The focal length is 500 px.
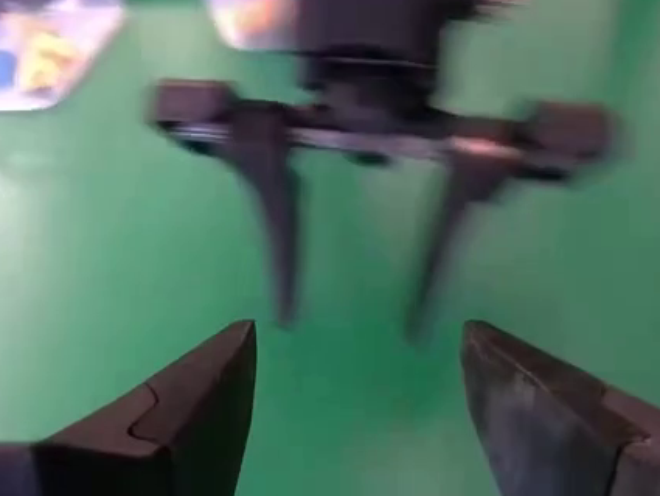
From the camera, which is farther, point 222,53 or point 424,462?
point 222,53

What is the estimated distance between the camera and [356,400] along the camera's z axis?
0.808 feet

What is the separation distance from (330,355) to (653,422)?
0.675 ft

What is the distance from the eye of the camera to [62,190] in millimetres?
377

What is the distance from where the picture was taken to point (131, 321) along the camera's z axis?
0.293 m

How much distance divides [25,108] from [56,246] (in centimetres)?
19.0

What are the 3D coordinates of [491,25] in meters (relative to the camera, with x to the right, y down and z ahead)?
(0.138, -0.190, 0.436)

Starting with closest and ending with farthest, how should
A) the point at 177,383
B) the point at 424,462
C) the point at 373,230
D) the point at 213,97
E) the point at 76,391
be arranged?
1. the point at 177,383
2. the point at 213,97
3. the point at 424,462
4. the point at 76,391
5. the point at 373,230

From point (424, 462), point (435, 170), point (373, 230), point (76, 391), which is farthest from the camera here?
point (435, 170)

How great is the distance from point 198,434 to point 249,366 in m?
0.028

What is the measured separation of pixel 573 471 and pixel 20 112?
0.522 meters

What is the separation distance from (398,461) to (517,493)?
6.02 inches

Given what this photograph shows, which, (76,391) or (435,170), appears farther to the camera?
(435,170)

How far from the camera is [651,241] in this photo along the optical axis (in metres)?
0.282

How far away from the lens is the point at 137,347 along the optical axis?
0.281 metres

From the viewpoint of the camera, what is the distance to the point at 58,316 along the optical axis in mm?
303

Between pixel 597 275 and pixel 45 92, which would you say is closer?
pixel 597 275

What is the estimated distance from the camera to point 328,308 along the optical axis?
0.922ft

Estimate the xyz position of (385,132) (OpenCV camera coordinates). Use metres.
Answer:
(0.022, -0.046, 0.203)

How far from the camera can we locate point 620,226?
0.955ft

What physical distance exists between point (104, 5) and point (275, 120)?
421mm

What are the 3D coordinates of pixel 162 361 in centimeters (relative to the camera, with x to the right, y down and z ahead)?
(-9.3, 6.3, 27.4)

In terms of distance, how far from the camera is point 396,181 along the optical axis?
33.6 cm
